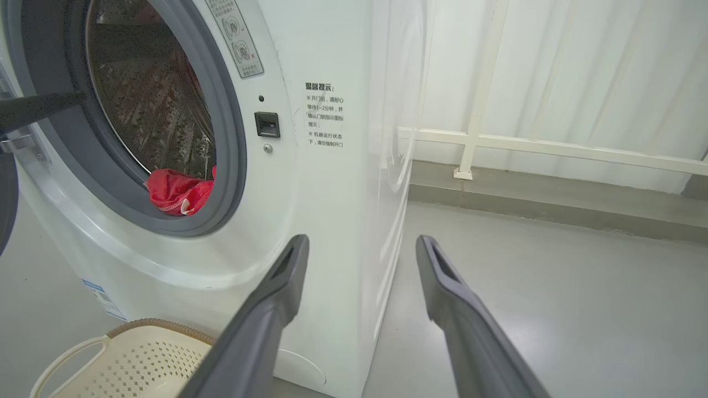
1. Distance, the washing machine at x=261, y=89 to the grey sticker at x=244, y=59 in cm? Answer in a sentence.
A string stretched from the washing machine at x=261, y=89 to the grey sticker at x=244, y=59 would measure 2.6 centimetres.
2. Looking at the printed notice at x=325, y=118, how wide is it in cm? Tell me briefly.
Edge to edge, the printed notice at x=325, y=118 spans 3.3 centimetres.
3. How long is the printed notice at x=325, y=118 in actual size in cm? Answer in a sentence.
The maximum extent of the printed notice at x=325, y=118 is roughly 4.8 centimetres.
